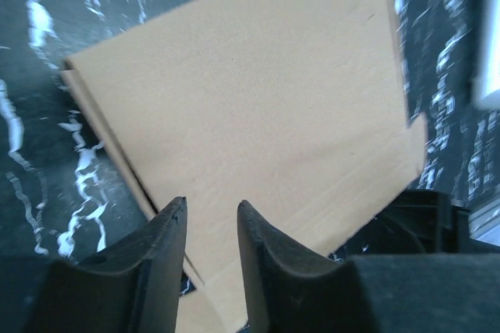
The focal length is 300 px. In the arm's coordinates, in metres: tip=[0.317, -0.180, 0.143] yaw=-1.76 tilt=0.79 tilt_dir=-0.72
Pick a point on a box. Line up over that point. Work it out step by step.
Box: pixel (239, 97)
Spot straight below the gripper: (170, 178)
Error right in the picture ≈ 0.052 m
Error up in the picture ≈ 0.054 m
Picture right, in the arm's axes = (cos(yaw), sin(yaw)) = (cos(-1.76), sin(-1.76)) = (-0.188, -0.982)
Picture up, in the arm's axes = (-sin(yaw), cos(yaw)) = (0.982, -0.188)
Move = error right * picture right + error up * picture up = 0.052 * (-0.188, -0.982) + 0.054 * (0.982, -0.188) = (0.043, -0.061) m
Goal = tip + move = (0.317, -0.180) + (0.043, -0.061) = (0.360, -0.241) m
Distance to move = sqrt(0.043^2 + (-0.061)^2) = 0.075 m
Lined up to begin with (within 0.02 m)? 0.075 >= 0.02, so no
